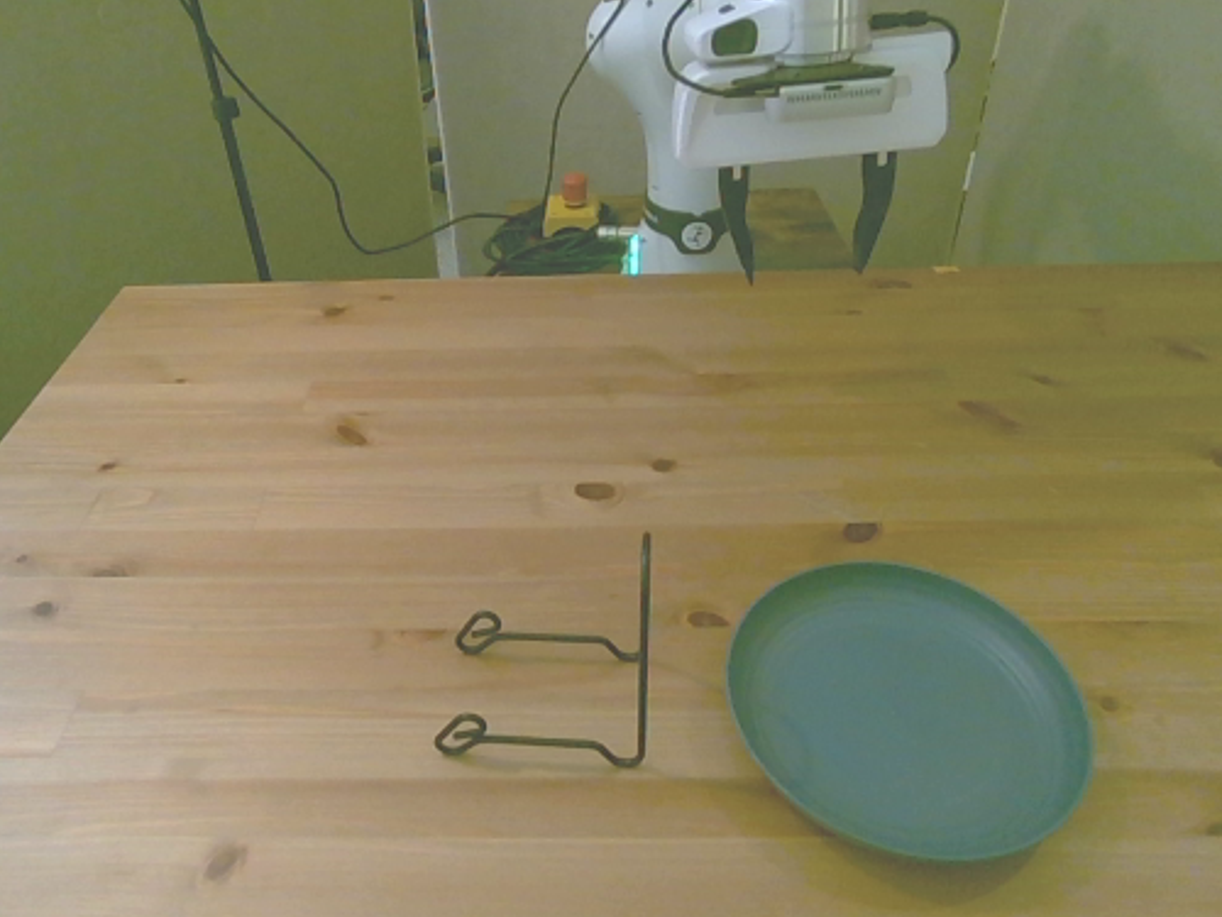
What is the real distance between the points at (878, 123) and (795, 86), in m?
0.07
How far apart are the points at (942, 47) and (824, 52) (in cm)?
10.2
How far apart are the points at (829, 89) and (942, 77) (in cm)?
7.8
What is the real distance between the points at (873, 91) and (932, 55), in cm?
4.5
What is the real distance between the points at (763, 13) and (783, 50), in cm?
2.8
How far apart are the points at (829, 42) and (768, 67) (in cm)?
4.4
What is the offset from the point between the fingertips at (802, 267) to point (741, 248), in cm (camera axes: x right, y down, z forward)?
-5.3, -1.4, -2.0
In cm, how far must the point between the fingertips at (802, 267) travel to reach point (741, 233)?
6.4
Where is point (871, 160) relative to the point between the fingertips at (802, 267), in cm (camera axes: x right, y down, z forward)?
3.7, -7.6, -5.1
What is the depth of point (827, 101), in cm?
68.3
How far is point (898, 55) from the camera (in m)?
0.67
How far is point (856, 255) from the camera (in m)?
0.75
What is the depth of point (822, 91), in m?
0.68
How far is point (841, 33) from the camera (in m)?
0.64
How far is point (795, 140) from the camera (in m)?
0.69
